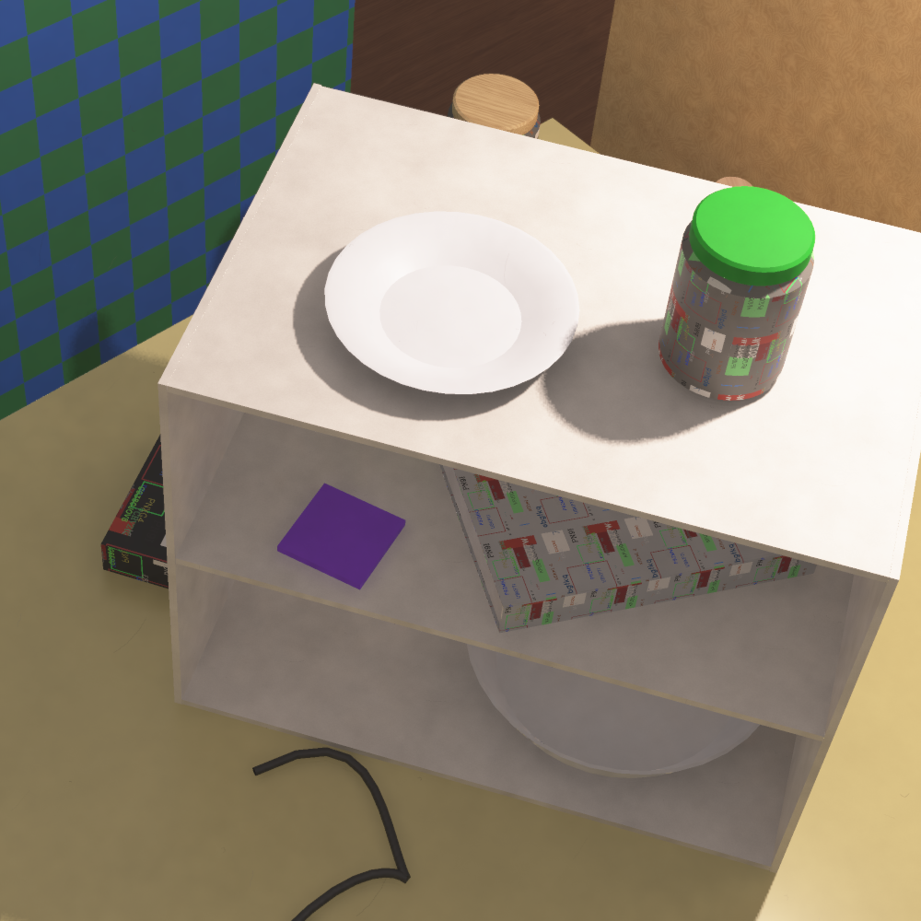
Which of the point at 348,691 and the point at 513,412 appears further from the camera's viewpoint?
the point at 348,691

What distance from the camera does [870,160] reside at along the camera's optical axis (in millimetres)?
1751

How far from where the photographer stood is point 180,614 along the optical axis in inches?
54.81

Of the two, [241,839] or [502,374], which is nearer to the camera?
[502,374]

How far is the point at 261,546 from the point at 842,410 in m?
0.40

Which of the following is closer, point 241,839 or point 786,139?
point 241,839

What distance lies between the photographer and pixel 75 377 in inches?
86.17

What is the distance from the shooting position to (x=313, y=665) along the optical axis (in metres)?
1.50

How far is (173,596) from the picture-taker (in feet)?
4.49

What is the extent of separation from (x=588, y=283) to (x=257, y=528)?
0.28 m

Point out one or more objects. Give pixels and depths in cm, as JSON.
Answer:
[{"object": "tile", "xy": [341, 536], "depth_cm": 135.2}]

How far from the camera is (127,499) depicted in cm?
154.8

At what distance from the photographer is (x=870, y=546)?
116.8 centimetres

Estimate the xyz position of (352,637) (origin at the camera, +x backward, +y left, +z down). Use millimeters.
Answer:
(-1516, 82, 135)

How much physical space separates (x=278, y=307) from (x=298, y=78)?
936 mm

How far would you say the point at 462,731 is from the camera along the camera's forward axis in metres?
1.47

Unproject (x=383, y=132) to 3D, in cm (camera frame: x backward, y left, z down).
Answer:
(-137.0, 5.3, -22.6)

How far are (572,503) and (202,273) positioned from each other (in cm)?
97.8
